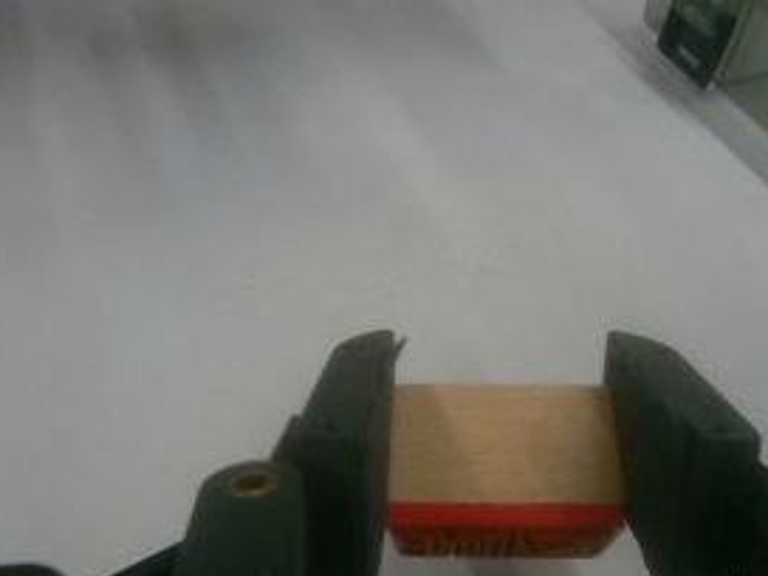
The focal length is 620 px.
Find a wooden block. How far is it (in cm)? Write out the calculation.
Position in the image: (506, 441)
Edges: (506, 385), (506, 557)
Size in pixels = 557 - 385 = 172 px
Real size ≈ 2.5 cm
Depth = focal length * real size / size in pixels = 620 * 2.5 / 172 = 9.0 cm
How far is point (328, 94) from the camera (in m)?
0.212
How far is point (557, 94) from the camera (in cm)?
21.4
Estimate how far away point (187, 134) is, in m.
0.200
